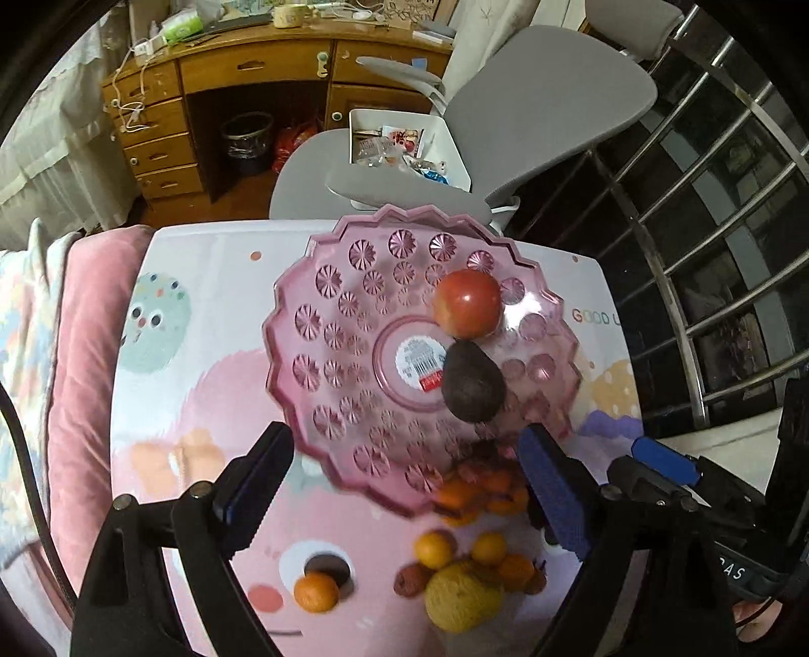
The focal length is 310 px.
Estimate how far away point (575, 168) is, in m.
0.59
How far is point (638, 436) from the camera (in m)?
0.34
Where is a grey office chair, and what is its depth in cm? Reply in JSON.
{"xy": [506, 116], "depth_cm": 46.0}
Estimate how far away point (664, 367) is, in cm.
41.2
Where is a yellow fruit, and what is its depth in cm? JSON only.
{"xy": [463, 597], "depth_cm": 17.5}
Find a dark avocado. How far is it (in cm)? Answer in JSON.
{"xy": [473, 382], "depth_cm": 25.6}
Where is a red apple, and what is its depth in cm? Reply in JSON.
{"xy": [468, 302], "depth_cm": 25.8}
